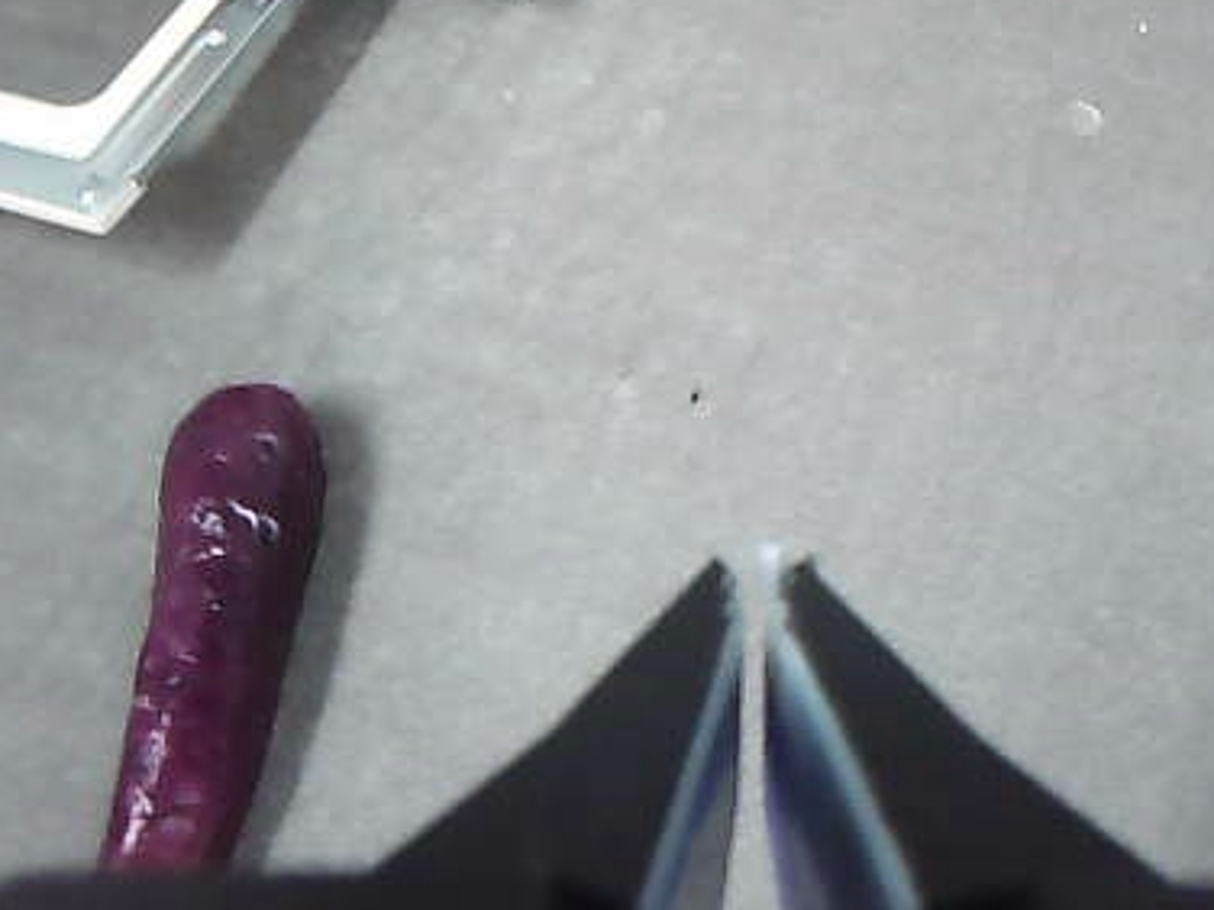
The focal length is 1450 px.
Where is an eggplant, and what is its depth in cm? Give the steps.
Pixel: (243, 469)
Edge pixels: (151, 621), (288, 643)
Apparent size = sqrt((288 - 151)^2 + (643 - 621)^2) = 139 px
True size ≈ 3.5 cm
Depth = focal length * true size / apparent size = 1450 * 3.5 / 139 = 36.5 cm
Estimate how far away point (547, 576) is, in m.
0.423
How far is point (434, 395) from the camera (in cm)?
45.9
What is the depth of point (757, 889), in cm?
37.4
